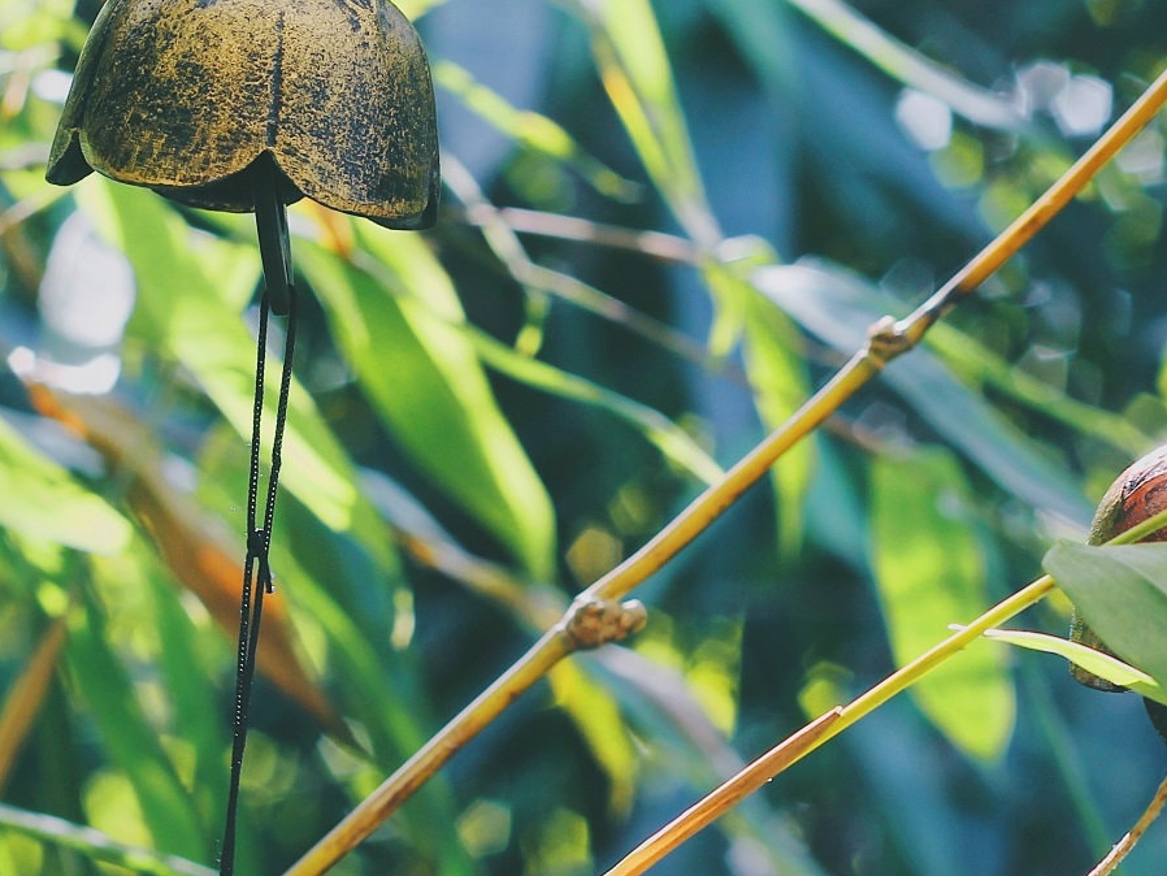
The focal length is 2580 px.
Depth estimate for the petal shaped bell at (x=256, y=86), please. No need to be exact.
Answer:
About 40 cm
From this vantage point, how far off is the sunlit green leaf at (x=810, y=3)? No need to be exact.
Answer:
About 61 cm
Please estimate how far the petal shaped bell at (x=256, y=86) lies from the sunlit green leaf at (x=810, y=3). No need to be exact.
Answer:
About 24 cm
